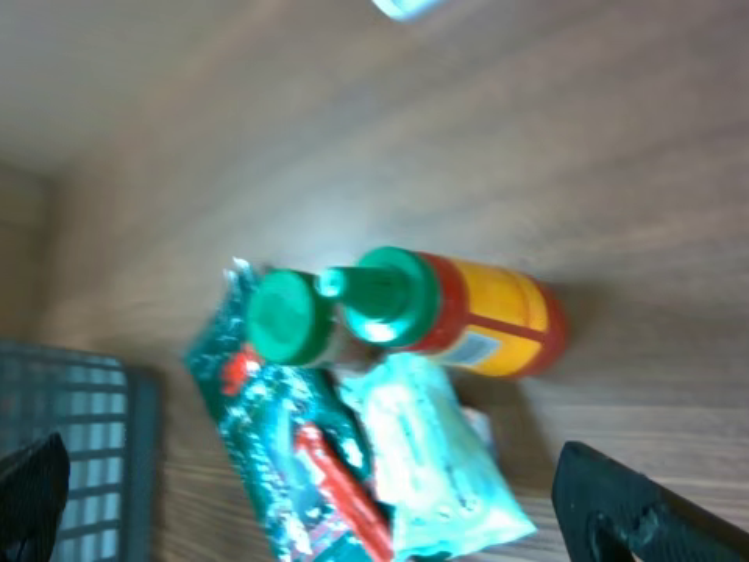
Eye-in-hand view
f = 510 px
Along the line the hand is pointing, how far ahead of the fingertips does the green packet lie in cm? ~28.4cm.
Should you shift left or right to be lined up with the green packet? Left.
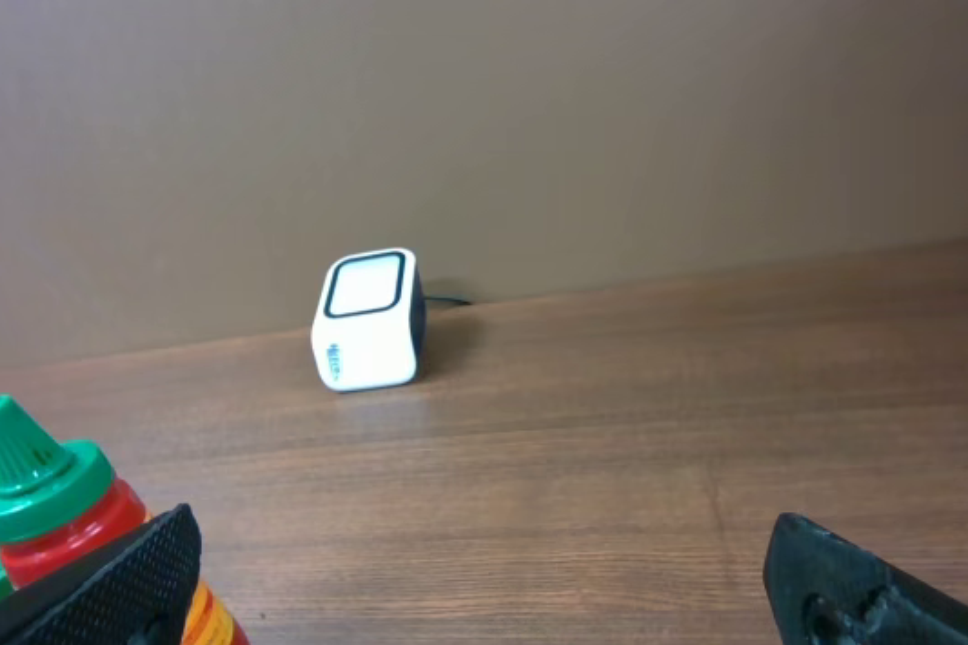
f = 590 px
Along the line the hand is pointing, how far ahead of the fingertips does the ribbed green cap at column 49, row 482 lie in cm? ~7.7cm.
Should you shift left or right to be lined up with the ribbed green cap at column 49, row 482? Left.
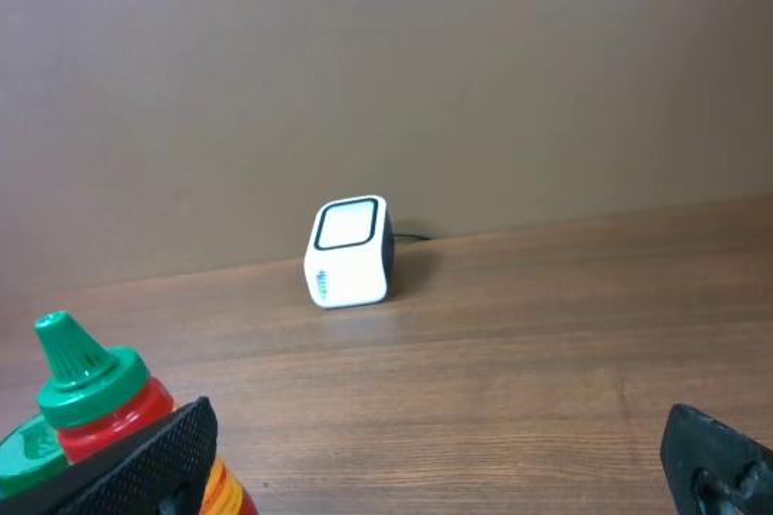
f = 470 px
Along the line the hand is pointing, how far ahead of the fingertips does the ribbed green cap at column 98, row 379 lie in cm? ~7.7cm.
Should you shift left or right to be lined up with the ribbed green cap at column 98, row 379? Left.
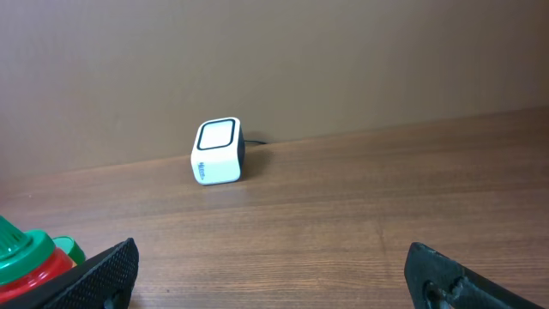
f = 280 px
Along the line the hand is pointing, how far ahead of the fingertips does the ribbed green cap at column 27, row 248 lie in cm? ~12.1cm.
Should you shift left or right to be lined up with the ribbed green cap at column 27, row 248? Left.
